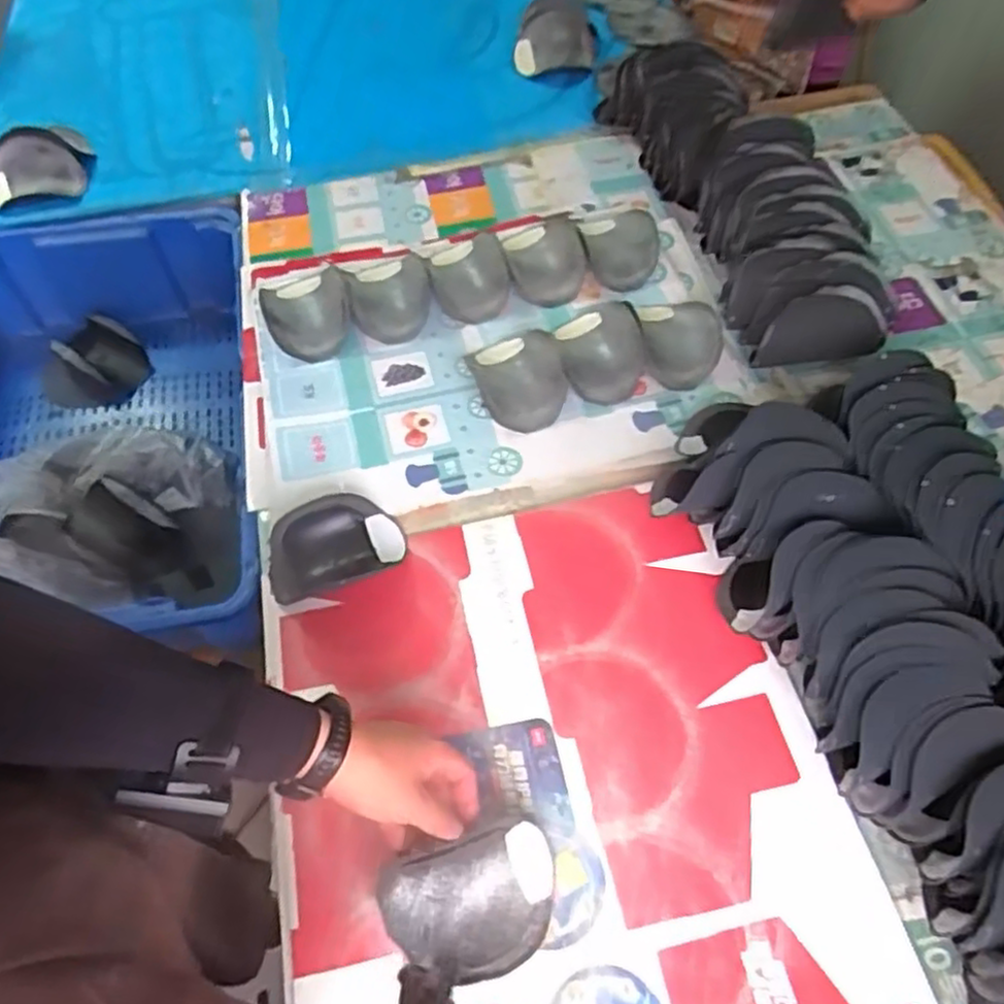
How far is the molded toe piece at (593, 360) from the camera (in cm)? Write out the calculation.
Endpoints: (590, 307), (619, 403)
Real size ≈ 12.1 cm
Apparent size = √((619 − 590)² + (403 − 307)²) = 100 px
Focal length ≈ 740 px
Distance = focal length × real size / apparent size = 740 × 12.1 / 100 = 89.5 cm
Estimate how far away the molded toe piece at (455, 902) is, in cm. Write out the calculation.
Endpoints: (376, 899), (553, 899)
Real size ≈ 13.5 cm
Apparent size = 553 − 376 = 177 px
Distance = focal length × real size / apparent size = 740 × 13.5 / 177 = 56.4 cm
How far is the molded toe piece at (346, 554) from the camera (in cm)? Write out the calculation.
Endpoints: (270, 589), (406, 534)
Real size ≈ 14.5 cm
Apparent size = √((406 − 270)² + (589 − 534)²) = 147 px
Distance = focal length × real size / apparent size = 740 × 14.5 / 147 = 73.0 cm
